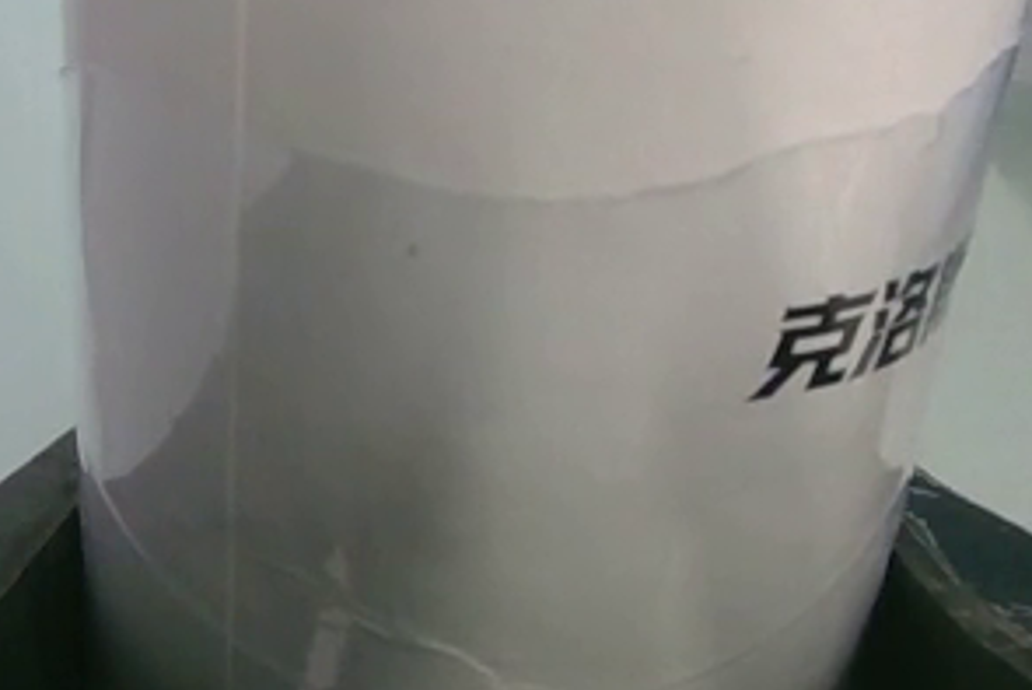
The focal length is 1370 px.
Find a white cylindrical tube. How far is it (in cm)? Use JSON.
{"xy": [550, 292], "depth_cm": 7.4}
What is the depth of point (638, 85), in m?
0.070
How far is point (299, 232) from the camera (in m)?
0.075
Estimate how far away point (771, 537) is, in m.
0.087
